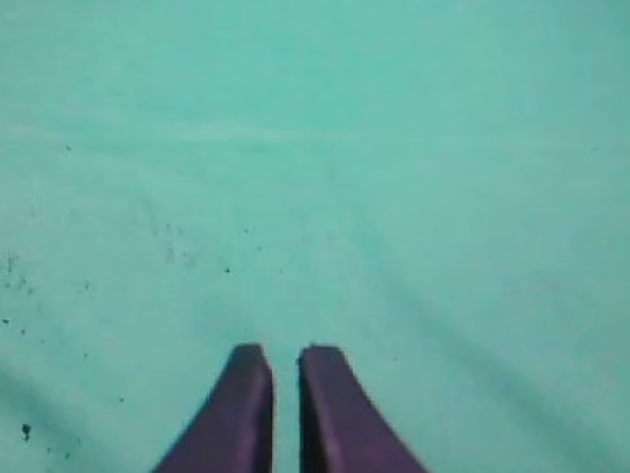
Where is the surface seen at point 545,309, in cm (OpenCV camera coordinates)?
(8.5, 2.7, 30.8)

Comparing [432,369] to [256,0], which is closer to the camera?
[432,369]

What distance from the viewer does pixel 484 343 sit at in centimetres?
29.7

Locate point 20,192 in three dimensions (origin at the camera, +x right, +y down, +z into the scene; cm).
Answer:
(-13.5, -2.0, 36.6)

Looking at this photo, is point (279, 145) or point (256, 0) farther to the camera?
point (256, 0)

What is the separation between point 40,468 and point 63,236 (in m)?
0.111

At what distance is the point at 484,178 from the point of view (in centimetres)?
36.6

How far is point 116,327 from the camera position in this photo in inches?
12.05

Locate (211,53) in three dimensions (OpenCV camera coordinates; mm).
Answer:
(-59, -105, 455)

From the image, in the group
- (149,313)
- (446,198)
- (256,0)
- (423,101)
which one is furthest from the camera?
(256,0)

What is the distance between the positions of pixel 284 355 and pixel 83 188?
135mm

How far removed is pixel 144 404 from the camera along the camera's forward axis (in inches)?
11.04

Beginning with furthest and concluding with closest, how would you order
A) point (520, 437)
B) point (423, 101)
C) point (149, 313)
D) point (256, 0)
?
1. point (256, 0)
2. point (423, 101)
3. point (149, 313)
4. point (520, 437)

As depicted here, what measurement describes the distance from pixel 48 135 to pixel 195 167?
0.270 feet

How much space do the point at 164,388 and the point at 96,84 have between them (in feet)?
0.694

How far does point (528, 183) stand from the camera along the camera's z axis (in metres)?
0.362

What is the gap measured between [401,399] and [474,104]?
7.26 inches

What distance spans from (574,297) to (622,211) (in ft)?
0.188

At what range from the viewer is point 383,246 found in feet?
1.099

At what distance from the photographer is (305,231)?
34.3cm

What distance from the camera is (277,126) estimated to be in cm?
40.0

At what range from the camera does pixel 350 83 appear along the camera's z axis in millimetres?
427
